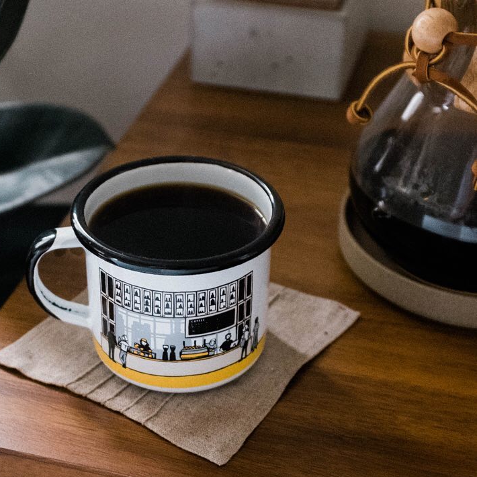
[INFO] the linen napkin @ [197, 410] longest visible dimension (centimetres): 17.3
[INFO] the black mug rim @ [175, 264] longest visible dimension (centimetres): 9.1
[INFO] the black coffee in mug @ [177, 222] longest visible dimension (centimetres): 8.1
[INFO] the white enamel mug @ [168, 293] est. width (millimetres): 107
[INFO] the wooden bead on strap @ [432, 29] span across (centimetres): 2.1
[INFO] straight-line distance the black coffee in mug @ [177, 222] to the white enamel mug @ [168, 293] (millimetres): 51
